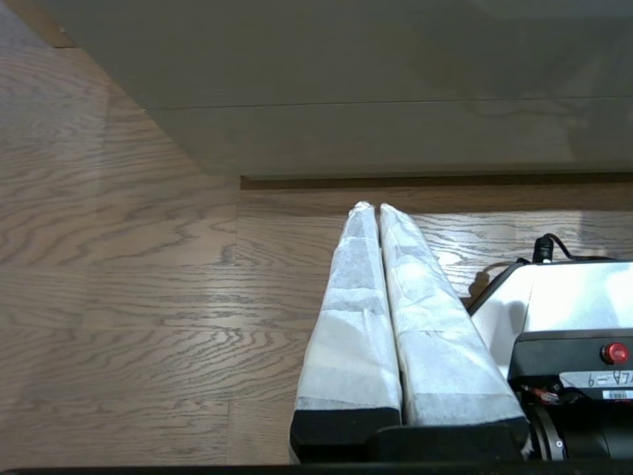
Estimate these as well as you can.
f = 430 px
Q: Tell me the distance from the viewpoint to the surface at x=21, y=410.
1. 1.361 m
2. 0.450 m
3. 0.259 m
4. 0.783 m
A: 4.
Q: does the camera sit more than 0.3 m from the surface at x=18, y=285
1. No
2. Yes
A: 2.
Q: How far does the surface at x=18, y=320 lie from the point of view of this shot?
1. 4.320 m
2. 0.826 m
3. 2.489 m
4. 1.434 m
A: 2.
Q: distance from camera to the surface at x=359, y=26?
1. 0.405 m
2. 0.236 m
3. 0.081 m
4. 0.138 m
A: 1.
Q: Is the surface at x=426, y=41 more remote from the camera than the surface at x=258, y=355?
1. Yes
2. No
A: 2.
Q: Say how far the surface at x=558, y=86 is from the surface at x=18, y=285.
1. 0.443 m
2. 0.653 m
3. 0.965 m
A: 3.
